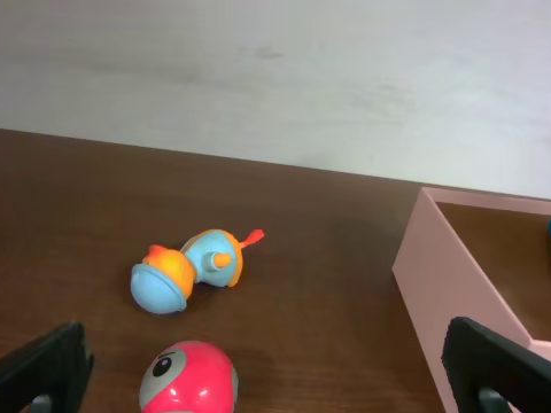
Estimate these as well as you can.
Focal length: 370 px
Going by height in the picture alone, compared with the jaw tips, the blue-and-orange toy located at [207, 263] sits higher.
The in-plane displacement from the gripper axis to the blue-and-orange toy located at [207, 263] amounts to 5.5 centimetres left and 11.7 centimetres down.
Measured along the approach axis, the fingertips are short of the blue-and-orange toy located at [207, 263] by 20.3 centimetres.
